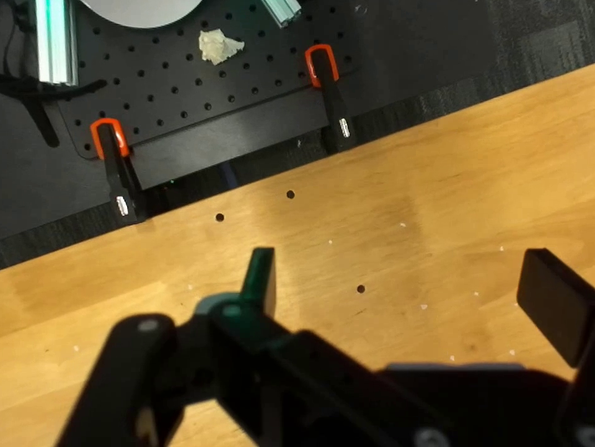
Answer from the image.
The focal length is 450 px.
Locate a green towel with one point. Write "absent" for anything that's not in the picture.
absent
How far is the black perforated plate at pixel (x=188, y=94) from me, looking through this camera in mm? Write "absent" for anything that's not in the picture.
It's roughly 479 mm from the lens.
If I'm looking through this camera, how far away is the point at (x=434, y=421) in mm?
Around 70 mm.
